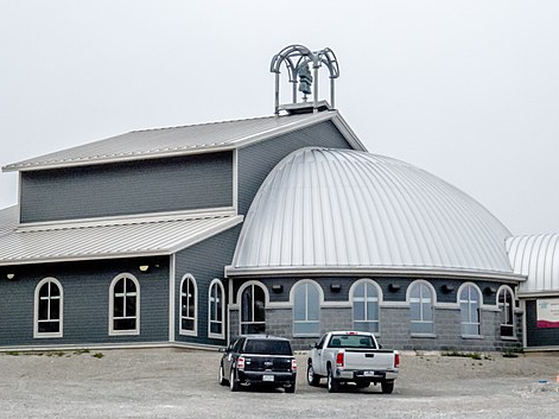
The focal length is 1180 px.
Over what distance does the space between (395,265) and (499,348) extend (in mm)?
6074

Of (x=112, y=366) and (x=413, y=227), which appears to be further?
(x=413, y=227)

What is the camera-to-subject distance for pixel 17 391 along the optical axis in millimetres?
27794

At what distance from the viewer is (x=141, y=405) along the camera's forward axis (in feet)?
80.2

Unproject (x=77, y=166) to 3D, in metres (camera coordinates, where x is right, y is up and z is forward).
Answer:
(-8.32, 1.76, 48.77)

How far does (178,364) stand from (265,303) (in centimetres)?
742

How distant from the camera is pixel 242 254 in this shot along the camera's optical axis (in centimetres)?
4374

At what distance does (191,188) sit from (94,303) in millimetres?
6883

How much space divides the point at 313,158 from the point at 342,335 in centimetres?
1771

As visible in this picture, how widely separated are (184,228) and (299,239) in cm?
429

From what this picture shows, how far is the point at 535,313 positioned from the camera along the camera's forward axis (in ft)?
153

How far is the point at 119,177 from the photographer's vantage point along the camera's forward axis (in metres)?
47.8

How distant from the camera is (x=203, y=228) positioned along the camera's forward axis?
142 feet

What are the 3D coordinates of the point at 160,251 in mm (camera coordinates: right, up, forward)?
(-3975, -1391, 39604)

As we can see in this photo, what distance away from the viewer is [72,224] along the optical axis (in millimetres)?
48173

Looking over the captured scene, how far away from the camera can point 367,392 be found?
3159cm

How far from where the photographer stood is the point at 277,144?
160 feet

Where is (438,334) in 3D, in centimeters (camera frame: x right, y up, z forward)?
(583, -457, 4341)

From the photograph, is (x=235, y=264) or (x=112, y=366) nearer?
(x=112, y=366)

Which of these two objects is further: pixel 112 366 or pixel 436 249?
pixel 436 249

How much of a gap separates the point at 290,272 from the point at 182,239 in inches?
162
